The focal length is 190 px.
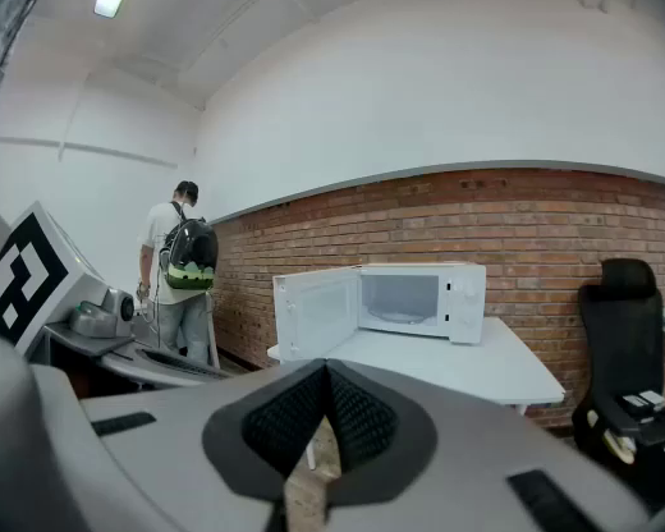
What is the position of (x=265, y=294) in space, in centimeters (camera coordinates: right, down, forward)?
(-53.9, 23.4, 149.2)

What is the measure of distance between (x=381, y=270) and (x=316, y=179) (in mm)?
665

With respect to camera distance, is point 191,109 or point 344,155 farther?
point 191,109

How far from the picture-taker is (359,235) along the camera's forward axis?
3.501ft

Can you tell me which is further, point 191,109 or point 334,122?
point 191,109

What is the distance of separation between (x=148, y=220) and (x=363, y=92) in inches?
62.52

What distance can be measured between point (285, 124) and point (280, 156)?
0.790ft

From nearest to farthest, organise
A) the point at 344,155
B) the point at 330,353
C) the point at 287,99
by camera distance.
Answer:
the point at 330,353
the point at 344,155
the point at 287,99

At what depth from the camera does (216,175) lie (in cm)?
156.8

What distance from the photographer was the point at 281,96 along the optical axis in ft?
3.68

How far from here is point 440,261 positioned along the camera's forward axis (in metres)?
0.87

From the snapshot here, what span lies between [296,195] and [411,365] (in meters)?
1.06

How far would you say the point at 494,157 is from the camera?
0.61 meters

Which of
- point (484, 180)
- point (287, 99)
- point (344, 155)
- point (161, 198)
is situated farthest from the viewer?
point (161, 198)

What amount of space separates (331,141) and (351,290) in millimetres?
830

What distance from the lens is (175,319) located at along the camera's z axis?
118.0cm

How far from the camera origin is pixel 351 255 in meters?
1.10

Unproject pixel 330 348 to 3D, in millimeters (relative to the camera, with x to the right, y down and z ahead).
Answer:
(-5, 259, 581)

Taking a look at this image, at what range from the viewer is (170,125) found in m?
1.53

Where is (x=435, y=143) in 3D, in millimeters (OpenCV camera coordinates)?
(462, -539, 717)

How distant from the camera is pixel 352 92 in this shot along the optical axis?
86.8 cm

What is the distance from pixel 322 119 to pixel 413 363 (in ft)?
4.16

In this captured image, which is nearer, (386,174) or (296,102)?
(386,174)
